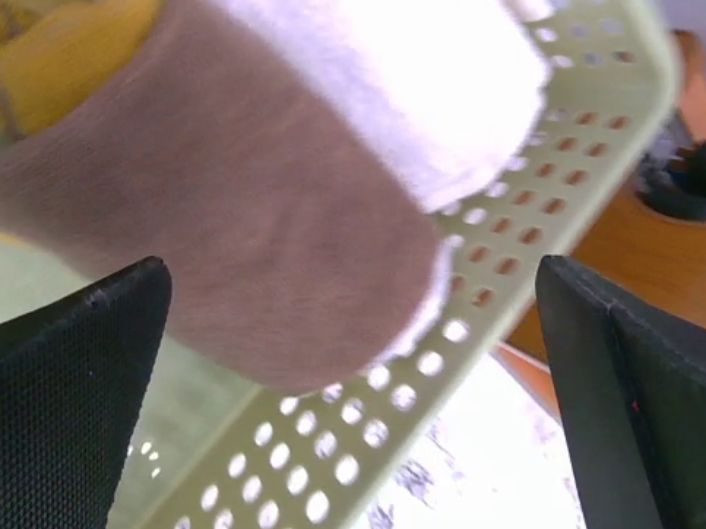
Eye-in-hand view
left/right shift for the pale green basket at pixel [255, 459]: 41 mm left
required lateral move for the brown towel at pixel [206, 171]: Left
the brown towel at pixel [206, 171] depth along approach from fingertips: 40 mm
